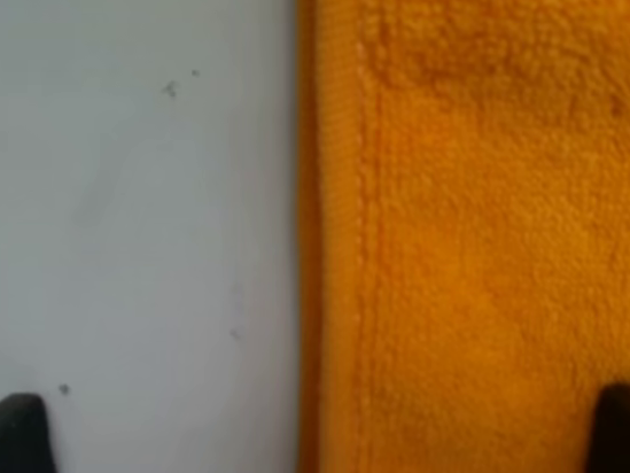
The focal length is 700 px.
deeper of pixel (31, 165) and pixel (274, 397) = pixel (274, 397)
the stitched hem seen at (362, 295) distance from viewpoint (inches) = 4.1
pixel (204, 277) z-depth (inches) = 4.4
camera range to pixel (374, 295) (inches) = 4.1
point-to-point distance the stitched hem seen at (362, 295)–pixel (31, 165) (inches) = 2.1
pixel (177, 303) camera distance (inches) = 4.5
